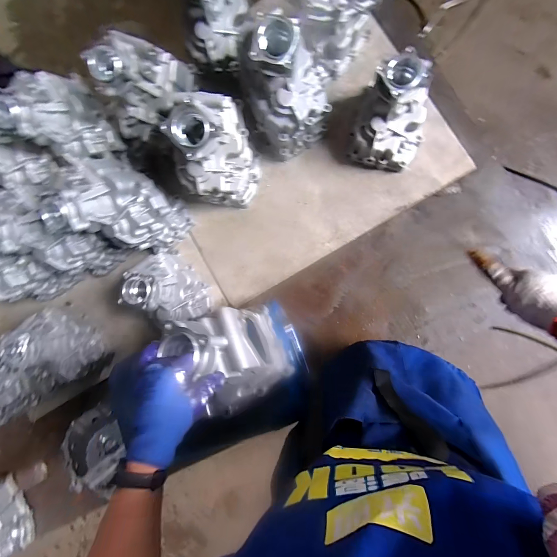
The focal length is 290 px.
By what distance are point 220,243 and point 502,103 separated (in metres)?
1.27

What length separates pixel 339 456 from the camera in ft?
0.98

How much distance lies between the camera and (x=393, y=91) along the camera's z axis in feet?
2.11

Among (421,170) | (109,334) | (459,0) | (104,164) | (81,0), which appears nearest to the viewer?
(104,164)

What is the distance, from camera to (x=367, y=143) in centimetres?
75.5

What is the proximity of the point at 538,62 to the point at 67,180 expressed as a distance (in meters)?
1.66

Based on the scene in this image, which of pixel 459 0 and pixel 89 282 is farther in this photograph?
pixel 459 0

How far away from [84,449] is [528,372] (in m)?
1.57

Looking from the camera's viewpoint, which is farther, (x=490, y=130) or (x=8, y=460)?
(x=490, y=130)

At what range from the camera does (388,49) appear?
0.85 metres

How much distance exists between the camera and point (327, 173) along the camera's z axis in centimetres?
85.2

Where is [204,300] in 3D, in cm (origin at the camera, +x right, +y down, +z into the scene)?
(-22.5, 6.8, 88.6)

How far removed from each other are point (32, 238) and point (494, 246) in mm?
1221

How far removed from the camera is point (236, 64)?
2.367ft

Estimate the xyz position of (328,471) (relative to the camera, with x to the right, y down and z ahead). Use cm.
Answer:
(4.8, 18.3, 27.6)

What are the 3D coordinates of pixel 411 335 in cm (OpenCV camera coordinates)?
(37.5, 16.0, 81.3)

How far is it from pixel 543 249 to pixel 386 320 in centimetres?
43.5

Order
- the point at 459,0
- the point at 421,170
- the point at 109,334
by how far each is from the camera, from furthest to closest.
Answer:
the point at 459,0 > the point at 109,334 > the point at 421,170

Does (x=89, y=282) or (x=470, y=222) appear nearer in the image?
(x=470, y=222)

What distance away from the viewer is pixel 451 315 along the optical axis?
793mm

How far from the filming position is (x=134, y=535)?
0.33 m

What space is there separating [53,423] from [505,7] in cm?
227.9

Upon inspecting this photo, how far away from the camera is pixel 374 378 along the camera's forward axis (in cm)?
49.0
